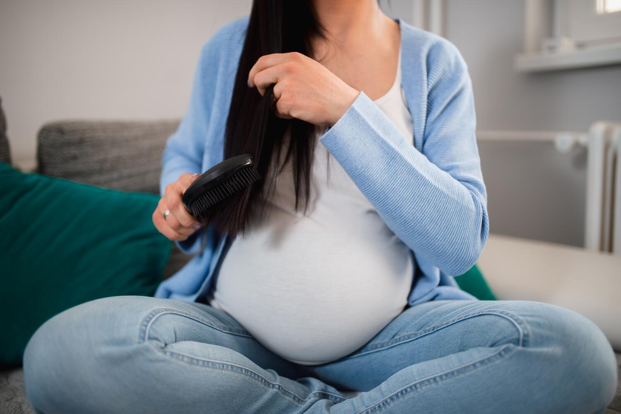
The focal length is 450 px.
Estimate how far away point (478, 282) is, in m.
0.917
